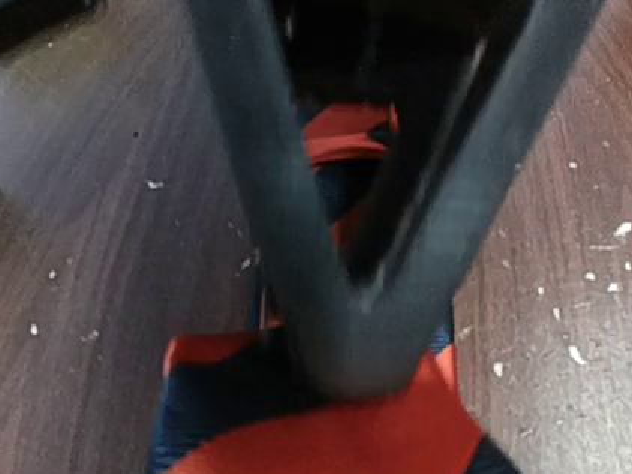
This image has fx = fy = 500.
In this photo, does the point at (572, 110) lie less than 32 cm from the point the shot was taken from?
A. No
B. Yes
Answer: B
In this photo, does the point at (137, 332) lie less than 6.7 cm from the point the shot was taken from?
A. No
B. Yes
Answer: A
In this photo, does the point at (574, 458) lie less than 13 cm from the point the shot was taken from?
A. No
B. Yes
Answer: B
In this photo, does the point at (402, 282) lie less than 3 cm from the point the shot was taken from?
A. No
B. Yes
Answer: A
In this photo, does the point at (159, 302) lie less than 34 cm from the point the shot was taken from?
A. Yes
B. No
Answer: A
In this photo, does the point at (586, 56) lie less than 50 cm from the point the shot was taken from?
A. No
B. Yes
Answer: B
